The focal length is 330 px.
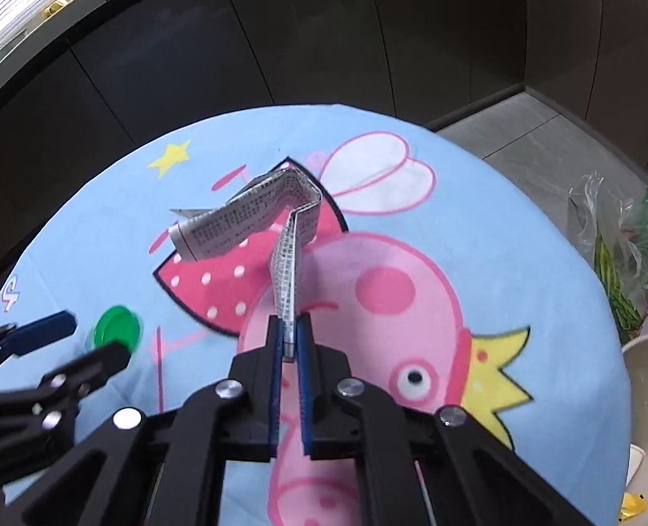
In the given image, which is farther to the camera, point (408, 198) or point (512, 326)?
point (408, 198)

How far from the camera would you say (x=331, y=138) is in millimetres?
232

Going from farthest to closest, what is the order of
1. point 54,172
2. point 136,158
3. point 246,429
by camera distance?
point 54,172
point 136,158
point 246,429

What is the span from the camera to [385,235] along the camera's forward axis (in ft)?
0.580

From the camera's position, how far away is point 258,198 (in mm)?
144

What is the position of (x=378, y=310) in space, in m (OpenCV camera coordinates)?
(0.026, 0.023, 0.155)

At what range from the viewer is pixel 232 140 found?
265mm

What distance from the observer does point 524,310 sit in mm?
135

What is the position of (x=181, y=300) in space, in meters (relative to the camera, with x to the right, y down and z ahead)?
(-0.086, 0.024, 0.186)

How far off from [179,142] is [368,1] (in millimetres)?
652

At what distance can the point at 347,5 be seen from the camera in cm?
59.5

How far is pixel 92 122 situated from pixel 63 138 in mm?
83

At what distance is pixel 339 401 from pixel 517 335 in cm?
10.1

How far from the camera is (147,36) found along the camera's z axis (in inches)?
18.52

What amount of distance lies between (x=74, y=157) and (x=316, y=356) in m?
0.789

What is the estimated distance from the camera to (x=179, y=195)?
0.797ft

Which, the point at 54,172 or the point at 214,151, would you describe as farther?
the point at 54,172

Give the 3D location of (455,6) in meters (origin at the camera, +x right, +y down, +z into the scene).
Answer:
(0.410, -0.728, 0.684)

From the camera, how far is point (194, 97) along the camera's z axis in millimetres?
622

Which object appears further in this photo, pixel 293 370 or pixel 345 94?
pixel 345 94

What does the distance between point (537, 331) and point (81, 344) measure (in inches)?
11.04

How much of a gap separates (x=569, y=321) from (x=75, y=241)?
15.10 inches

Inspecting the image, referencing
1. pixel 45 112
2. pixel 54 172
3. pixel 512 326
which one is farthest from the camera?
pixel 54 172
